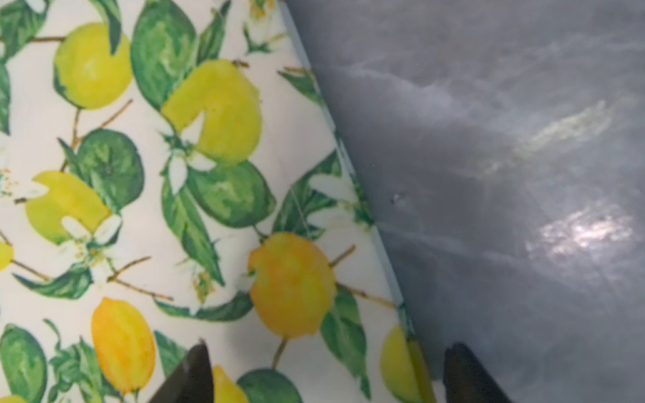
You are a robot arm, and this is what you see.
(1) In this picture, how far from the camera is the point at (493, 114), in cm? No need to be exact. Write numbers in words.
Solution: nine centimetres
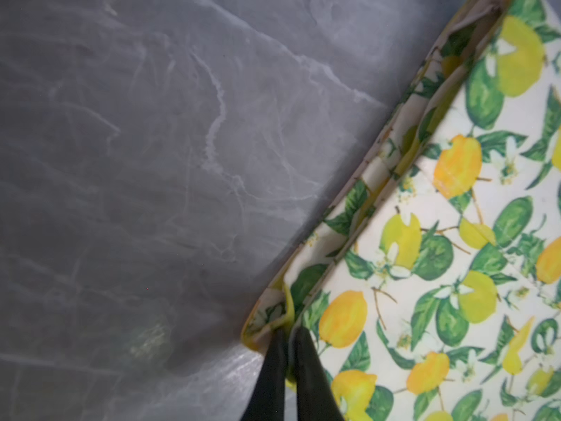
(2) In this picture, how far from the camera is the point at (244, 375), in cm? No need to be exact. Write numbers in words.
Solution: eleven centimetres
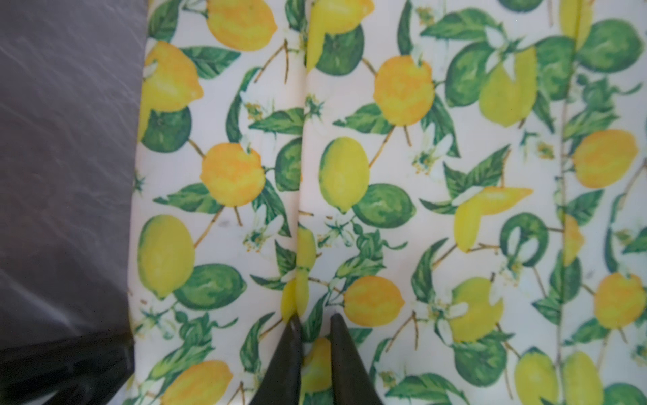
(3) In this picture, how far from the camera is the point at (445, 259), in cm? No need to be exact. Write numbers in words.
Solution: nine centimetres
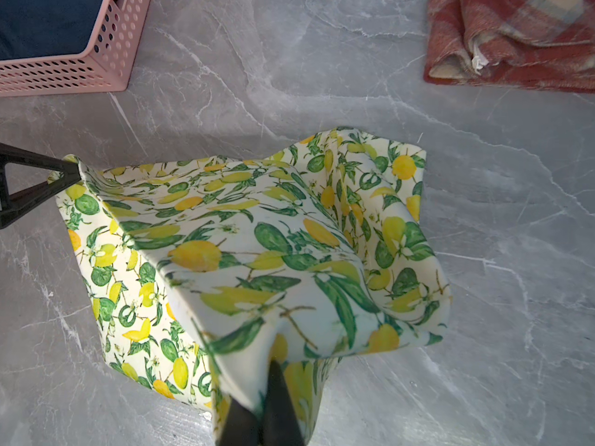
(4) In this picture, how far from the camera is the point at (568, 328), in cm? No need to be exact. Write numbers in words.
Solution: twenty-nine centimetres
